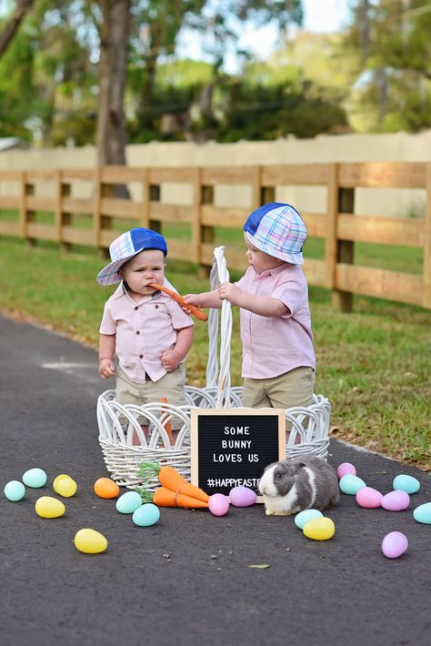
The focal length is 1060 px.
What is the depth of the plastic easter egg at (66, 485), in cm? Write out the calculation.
Edges: (53, 486), (77, 486)
Real size ≈ 10.1 cm
Apparent size = 77 - 53 = 24 px
Distance from the camera = focal length * real size / apparent size = 1060 * 10.1 / 24 = 446.1 cm
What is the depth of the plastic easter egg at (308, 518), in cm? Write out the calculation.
Edges: (295, 525), (319, 511)
Real size ≈ 10.5 cm
Apparent size = sqrt((319 - 295)^2 + (525 - 511)^2) = 28 px
Distance from the camera = focal length * real size / apparent size = 1060 * 10.5 / 28 = 397.5 cm
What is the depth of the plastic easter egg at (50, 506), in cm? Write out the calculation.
Edges: (34, 507), (65, 507)
Real size ≈ 12.0 cm
Apparent size = 65 - 34 = 31 px
Distance from the camera = focal length * real size / apparent size = 1060 * 12.0 / 31 = 410.3 cm
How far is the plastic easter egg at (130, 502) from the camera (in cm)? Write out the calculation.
Edges: (115, 503), (142, 502)
Real size ≈ 10.5 cm
Apparent size = sqrt((142 - 115)^2 + (503 - 502)^2) = 27 px
Distance from the camera = focal length * real size / apparent size = 1060 * 10.5 / 27 = 412.2 cm
